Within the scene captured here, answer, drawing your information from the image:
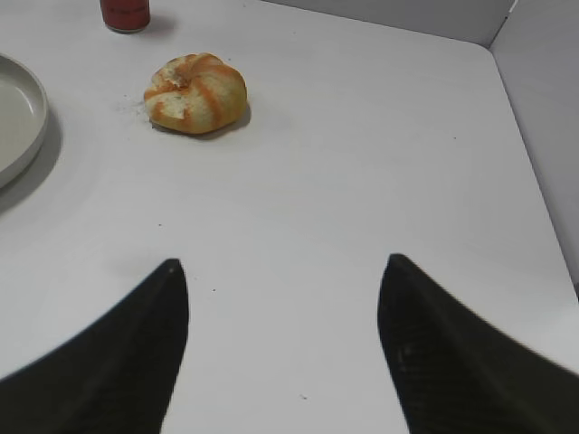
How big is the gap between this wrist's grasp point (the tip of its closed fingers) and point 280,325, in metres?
0.225

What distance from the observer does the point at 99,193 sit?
0.404 meters

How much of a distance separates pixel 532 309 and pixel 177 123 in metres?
0.355

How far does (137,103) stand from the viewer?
0.485 meters

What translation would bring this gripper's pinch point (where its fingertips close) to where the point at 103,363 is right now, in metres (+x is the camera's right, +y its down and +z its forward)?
(-0.028, 0.000, -0.052)

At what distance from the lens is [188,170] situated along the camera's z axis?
0.429 m

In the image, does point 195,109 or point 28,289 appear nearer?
point 28,289

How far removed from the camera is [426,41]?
63.3cm

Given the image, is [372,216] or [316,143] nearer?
[372,216]

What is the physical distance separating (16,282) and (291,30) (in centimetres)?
45.3

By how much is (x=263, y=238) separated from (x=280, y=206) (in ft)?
0.127

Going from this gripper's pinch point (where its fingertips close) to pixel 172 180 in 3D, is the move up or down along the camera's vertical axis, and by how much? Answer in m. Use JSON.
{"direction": "up", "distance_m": 0.045}

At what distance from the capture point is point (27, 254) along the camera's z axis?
35.9 cm

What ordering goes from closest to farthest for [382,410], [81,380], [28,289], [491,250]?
[81,380]
[382,410]
[28,289]
[491,250]

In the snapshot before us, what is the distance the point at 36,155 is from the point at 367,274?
0.324m

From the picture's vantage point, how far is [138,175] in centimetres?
41.9

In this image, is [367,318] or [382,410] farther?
[367,318]

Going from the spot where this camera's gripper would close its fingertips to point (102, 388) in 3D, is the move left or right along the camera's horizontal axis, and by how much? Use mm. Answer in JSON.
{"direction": "left", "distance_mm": 25}

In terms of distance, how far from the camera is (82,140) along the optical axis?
44.3cm

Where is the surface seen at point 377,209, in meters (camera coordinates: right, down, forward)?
(0.080, 0.008, 0.414)

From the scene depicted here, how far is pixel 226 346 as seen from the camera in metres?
0.324

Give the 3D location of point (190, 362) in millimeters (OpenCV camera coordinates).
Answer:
(-72, 115, 317)

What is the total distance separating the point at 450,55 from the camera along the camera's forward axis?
0.612 metres

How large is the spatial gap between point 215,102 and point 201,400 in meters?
0.266

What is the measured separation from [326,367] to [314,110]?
28.7 cm

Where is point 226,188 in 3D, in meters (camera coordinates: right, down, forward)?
(-0.061, -0.011, 0.417)

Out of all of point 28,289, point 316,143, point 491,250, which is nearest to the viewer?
point 28,289
